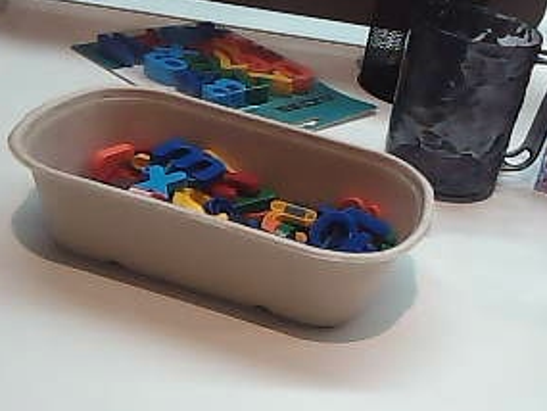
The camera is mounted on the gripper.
the spot at 167,27 camera distance (m) = 0.665
depth reading for the spot at 112,25 (m) = 0.684
the spot at 187,48 depth (from camera) (m) = 0.635
lens-to-spot at 93,47 distance (m) = 0.638
the spot at 311,29 depth value (m) = 0.759
closer to camera (the spot at 62,208 vs the spot at 288,152) = spot at 62,208
